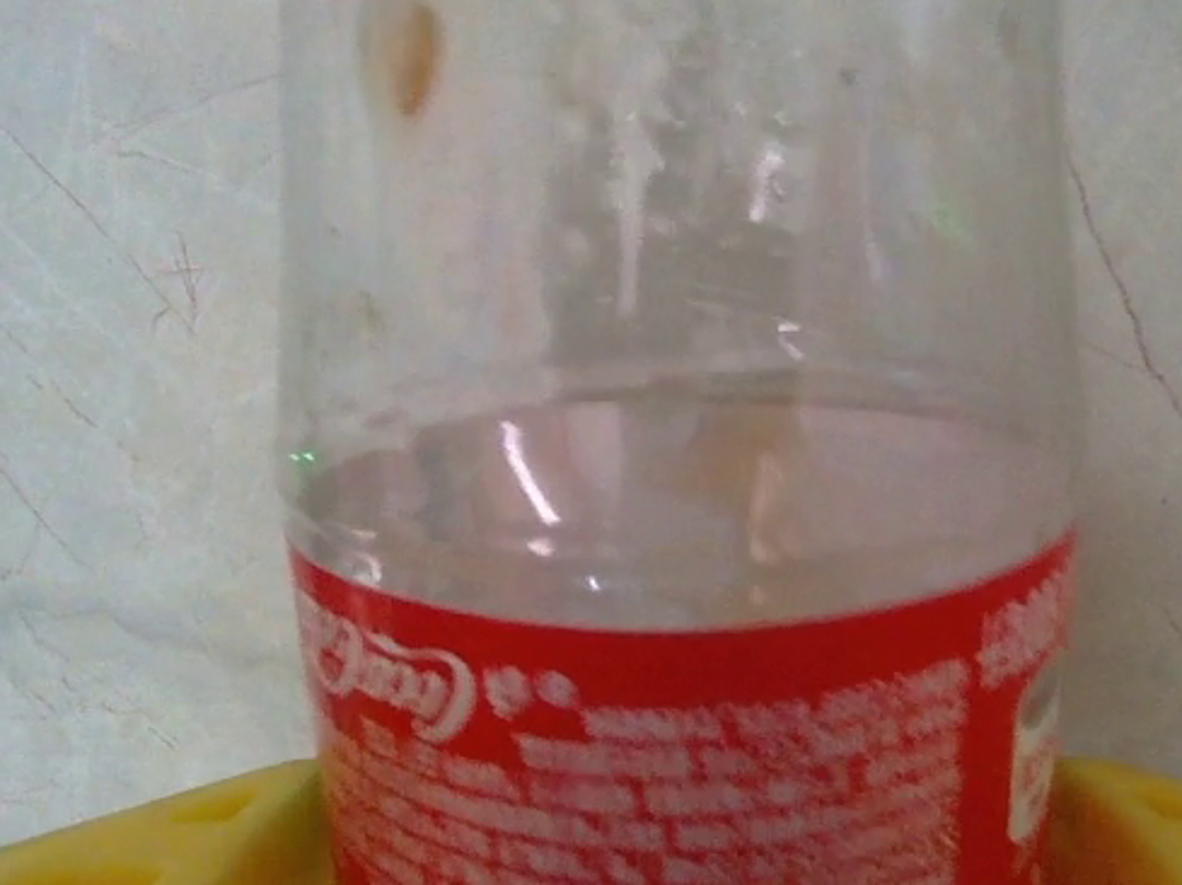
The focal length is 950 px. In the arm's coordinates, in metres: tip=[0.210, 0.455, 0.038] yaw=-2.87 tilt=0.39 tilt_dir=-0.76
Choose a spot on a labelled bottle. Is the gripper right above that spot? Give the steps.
Labelled bottle: at (598, 620)
Where the gripper would land: (695, 811)
Offset right in the picture ~ 0.001 m
Offset up in the picture ~ 0.030 m
Picture right, in the arm's axes = (cos(yaw), sin(yaw)) = (cos(-2.87), sin(-2.87)) = (-0.963, -0.268)
Picture up, in the arm's axes = (-sin(yaw), cos(yaw)) = (0.268, -0.963)
Move = offset right * picture right + offset up * picture up = 0.001 * (-0.963, -0.268) + 0.030 * (0.268, -0.963) = (0.007, -0.029) m
Target = tip + move = (0.210, 0.455) + (0.007, -0.029) = (0.217, 0.426) m
Distance to move = sqrt(0.007**2 + (-0.029)**2) = 0.030 m
Lined up (within 0.02 m)? 0.030 >= 0.02, so no
